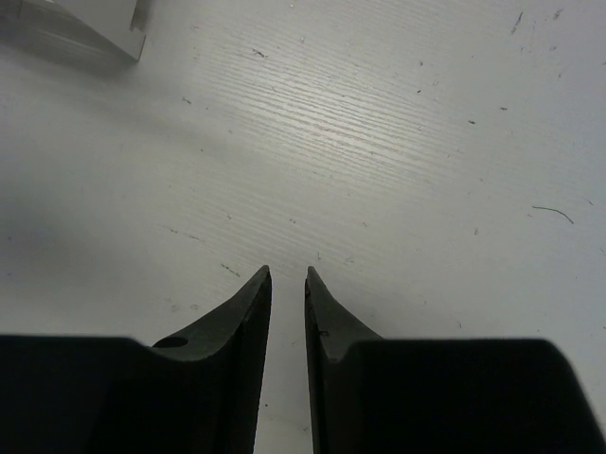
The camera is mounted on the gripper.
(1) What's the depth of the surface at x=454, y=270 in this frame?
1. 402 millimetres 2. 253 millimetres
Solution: 2. 253 millimetres
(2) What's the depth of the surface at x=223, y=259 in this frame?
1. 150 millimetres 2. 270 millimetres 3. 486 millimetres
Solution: 2. 270 millimetres
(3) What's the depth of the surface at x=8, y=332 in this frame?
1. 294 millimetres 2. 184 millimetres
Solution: 1. 294 millimetres
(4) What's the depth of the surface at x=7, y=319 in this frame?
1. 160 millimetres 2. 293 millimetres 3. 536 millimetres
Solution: 2. 293 millimetres
